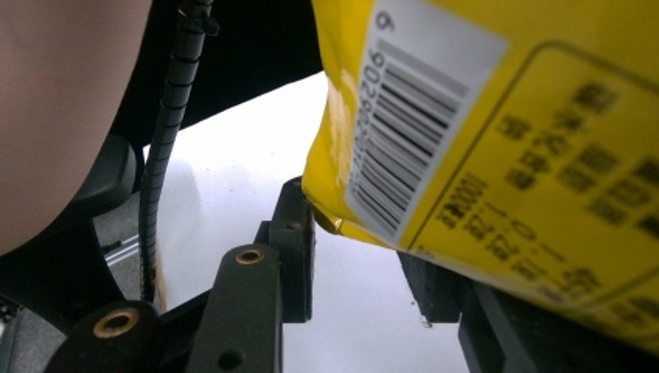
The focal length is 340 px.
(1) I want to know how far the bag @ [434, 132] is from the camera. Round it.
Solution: ~5 centimeters
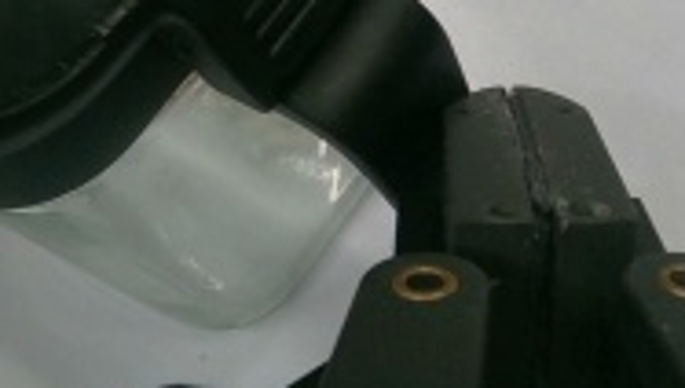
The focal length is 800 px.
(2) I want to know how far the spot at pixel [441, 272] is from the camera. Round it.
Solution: ~7 centimeters
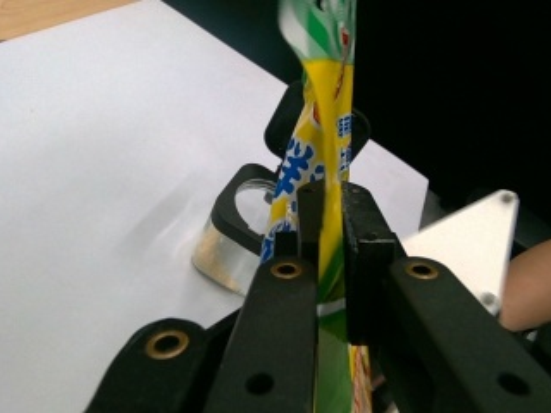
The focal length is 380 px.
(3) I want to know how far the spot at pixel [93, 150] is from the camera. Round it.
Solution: ~36 centimeters
